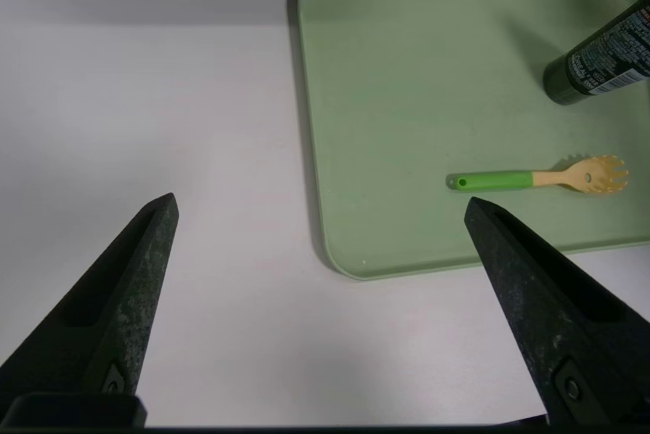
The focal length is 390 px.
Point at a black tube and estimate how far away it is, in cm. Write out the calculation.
Position in the image: (626, 53)
Edges: (604, 26), (624, 86)
Size in the image = sqrt((624 - 604)^2 + (86 - 26)^2) = 63 px
Real size ≈ 5.4 cm
Depth = focal length * real size / size in the image = 390 * 5.4 / 63 = 33.4 cm
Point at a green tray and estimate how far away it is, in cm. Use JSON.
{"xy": [431, 107], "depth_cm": 35.4}
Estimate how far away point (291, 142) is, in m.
0.326
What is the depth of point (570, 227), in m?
0.371
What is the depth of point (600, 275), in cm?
37.4
